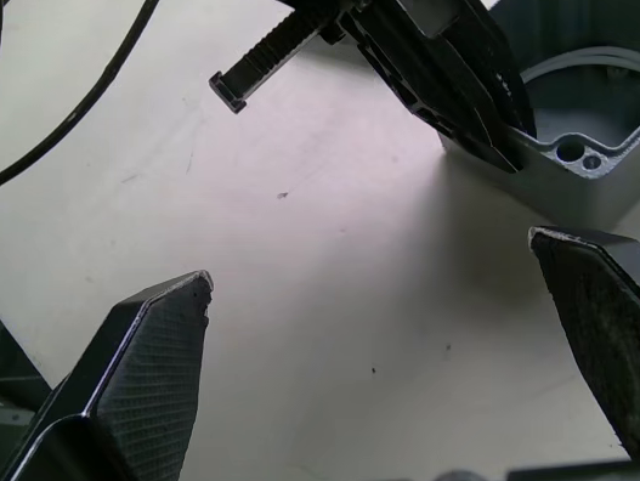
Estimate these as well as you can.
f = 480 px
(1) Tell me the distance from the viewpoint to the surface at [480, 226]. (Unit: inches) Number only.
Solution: 6.9
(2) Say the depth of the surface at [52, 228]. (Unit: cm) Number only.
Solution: 28.1
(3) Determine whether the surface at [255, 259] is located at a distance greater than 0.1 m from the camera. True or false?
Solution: True.
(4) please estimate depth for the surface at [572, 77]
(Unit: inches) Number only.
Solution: 7.4
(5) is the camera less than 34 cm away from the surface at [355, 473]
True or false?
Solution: True.
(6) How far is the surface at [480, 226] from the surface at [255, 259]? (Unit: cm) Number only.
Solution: 9.6
